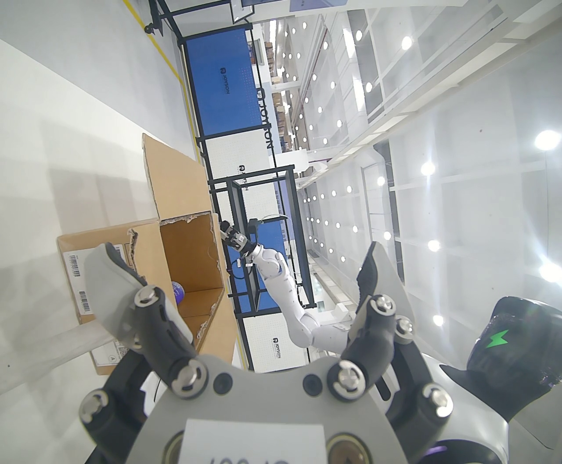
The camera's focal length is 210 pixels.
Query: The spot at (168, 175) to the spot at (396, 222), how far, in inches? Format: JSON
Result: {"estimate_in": 225.7}
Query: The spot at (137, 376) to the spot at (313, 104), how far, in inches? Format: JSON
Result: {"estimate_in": 293.9}
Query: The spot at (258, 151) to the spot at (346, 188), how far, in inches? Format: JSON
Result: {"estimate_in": 152.3}
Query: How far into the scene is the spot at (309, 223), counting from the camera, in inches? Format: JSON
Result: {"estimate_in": 278.1}
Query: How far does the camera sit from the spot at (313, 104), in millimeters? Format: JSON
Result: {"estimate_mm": 6213}
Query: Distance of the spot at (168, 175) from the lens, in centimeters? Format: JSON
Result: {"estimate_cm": 33.0}
